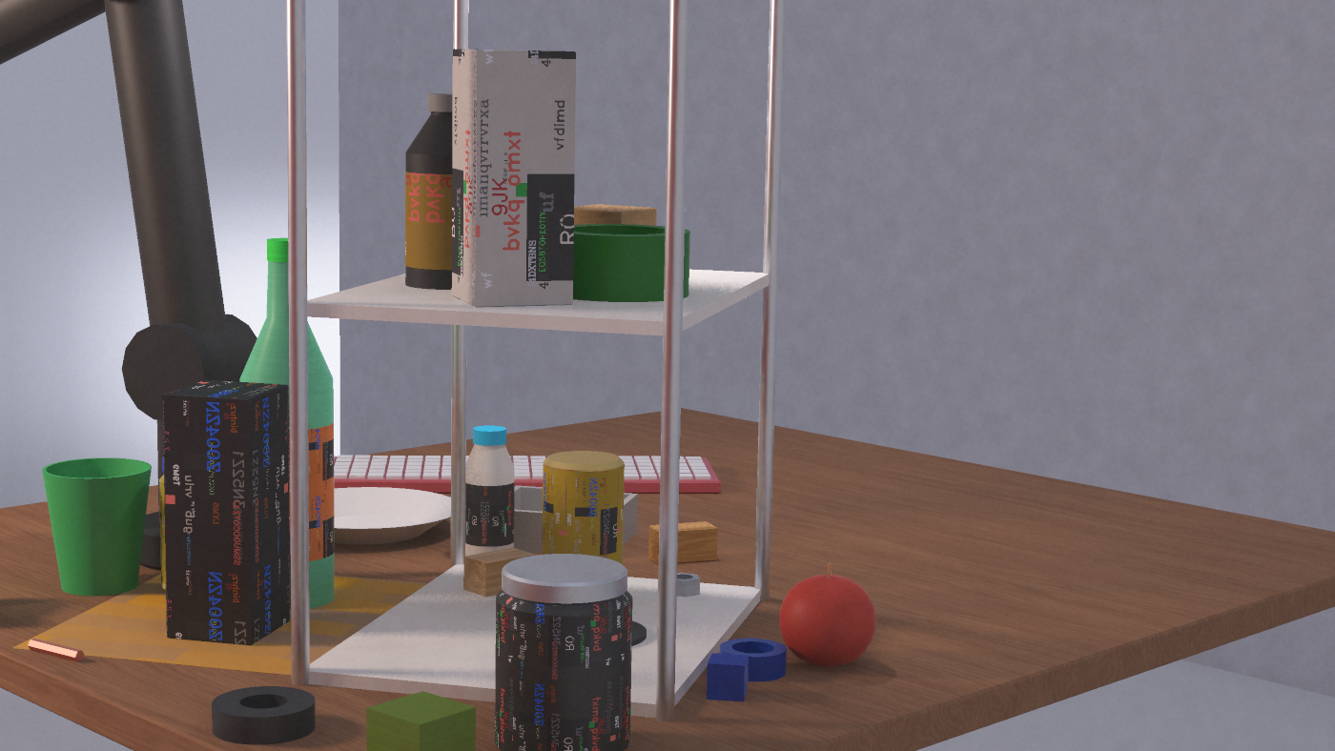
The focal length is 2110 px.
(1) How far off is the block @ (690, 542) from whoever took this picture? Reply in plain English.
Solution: 1.91 metres or so.
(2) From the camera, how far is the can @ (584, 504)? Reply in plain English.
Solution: Approximately 1.69 metres.
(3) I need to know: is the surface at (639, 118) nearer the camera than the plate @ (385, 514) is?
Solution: nope
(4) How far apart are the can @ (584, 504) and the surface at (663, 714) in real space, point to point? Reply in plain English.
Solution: 0.27 metres or so.
